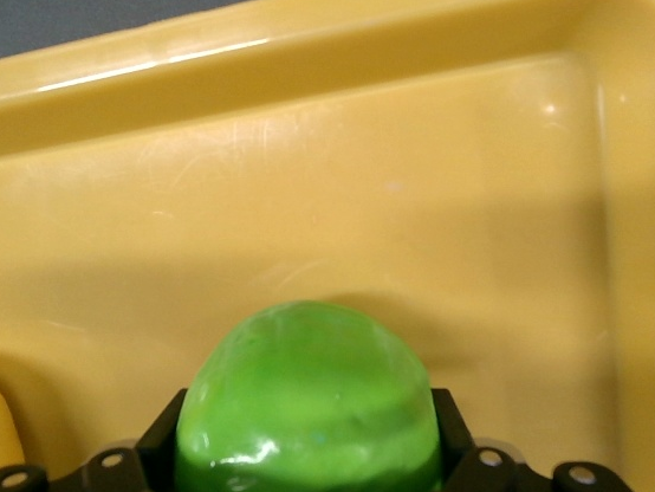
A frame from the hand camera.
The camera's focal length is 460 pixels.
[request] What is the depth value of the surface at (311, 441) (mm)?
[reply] 106
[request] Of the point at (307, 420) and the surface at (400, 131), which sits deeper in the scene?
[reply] surface at (400, 131)
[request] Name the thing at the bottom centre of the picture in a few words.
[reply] a shiny green rounded object
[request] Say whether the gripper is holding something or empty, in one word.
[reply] holding
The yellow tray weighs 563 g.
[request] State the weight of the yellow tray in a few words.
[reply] 563 g
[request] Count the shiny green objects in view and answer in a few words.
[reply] one green object
